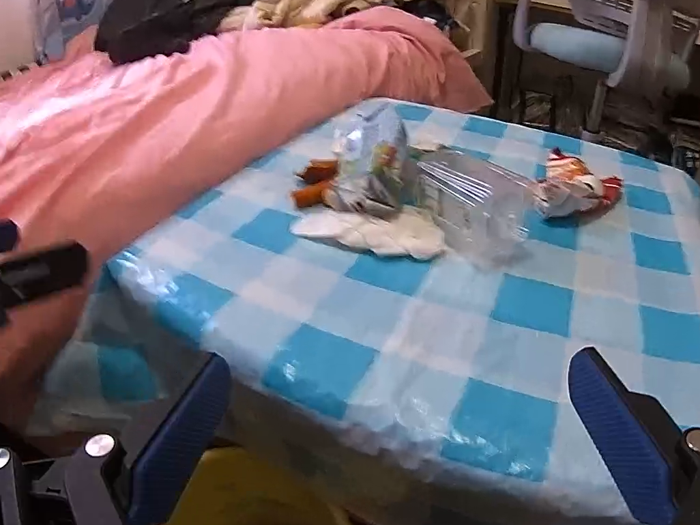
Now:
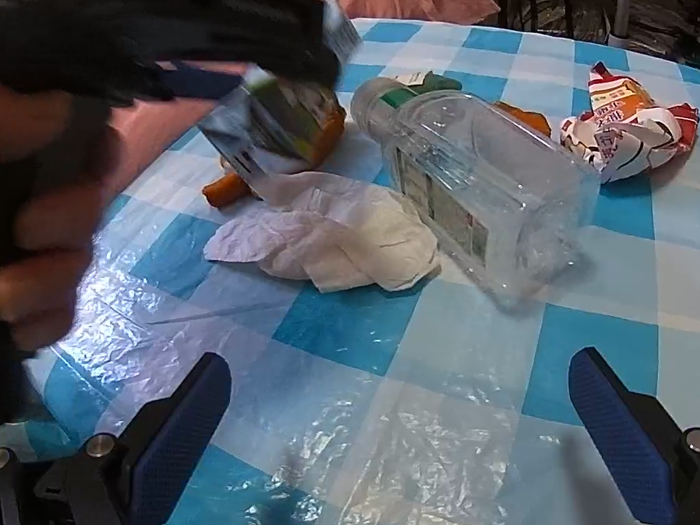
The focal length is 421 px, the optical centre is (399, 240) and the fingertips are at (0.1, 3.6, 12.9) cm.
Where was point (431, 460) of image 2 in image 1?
[439, 334]
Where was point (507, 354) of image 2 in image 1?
[481, 291]
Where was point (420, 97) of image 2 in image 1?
[435, 154]
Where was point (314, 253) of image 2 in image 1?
[371, 235]
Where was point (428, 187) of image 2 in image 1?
[439, 198]
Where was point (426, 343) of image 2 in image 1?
[435, 284]
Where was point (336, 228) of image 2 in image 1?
[384, 224]
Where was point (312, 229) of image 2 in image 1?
[369, 223]
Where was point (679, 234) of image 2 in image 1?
[595, 249]
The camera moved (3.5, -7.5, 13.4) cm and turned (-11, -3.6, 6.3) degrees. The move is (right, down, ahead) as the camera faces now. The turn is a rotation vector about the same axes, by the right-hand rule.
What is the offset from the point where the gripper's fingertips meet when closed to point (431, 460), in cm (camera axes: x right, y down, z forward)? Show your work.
In image 1: (439, 334)
Lens distortion: too large to triangulate
Estimated depth ≈ 13.8 cm
Right of the camera ≈ 1.2 cm
Down from the camera ≈ 8.0 cm
From the fingertips = (right, down, depth) - fingertips = (1.2, 8.0, 13.8) - (0.1, 3.6, 12.9) = (1.1, 4.4, 0.9) cm
Is that point where the fingertips would close? no
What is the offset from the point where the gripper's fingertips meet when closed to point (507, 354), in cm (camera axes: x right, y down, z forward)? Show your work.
In image 1: (481, 291)
Lens distortion: small
Without the rotation = (481, 291) rotated by (11, 3.6, -6.3) degrees = (509, 199)
Parallax in y = 199 - 354 = -155 px
Pixels from centre = 199 - 240 = -41 px
Depth = (focal length · move down - pixels from centre · move ahead) / parallax = (421 · (-7.5) - (-41) · 13.4) / (-155) = (-3157.5 - (-549.4)) / (-155) = -2608.1 / (-155) = 16.8 cm
Right of the camera ≈ 4.6 cm
Down from the camera ≈ 4.8 cm
From the fingertips = (right, down, depth) - fingertips = (4.6, 4.8, 16.8) - (0.1, 3.6, 12.9) = (4.5, 1.2, 3.9) cm
Is that point where the fingertips would close? no
